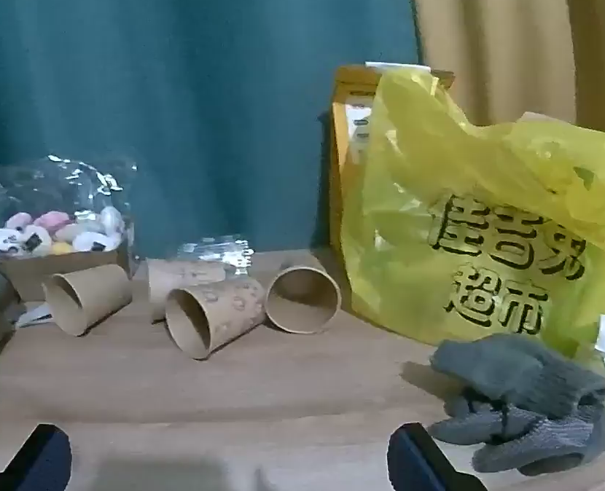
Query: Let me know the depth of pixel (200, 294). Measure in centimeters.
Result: 39.5 centimeters
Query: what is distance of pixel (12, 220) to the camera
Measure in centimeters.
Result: 50.9 centimeters
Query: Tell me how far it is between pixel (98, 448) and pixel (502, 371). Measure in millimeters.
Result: 314 millimeters
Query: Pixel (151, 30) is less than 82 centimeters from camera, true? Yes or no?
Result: Yes
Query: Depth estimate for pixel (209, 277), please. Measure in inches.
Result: 18.0 inches
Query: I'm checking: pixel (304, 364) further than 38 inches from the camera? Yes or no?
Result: No
